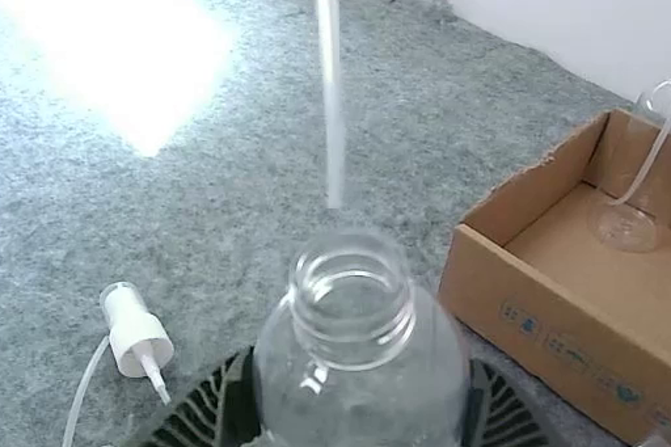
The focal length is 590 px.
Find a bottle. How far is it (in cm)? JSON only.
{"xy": [361, 362], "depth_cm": 10.0}
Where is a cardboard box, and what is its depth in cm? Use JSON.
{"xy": [667, 361], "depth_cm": 20.6}
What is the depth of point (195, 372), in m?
0.246
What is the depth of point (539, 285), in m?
0.225
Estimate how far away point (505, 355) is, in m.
0.262
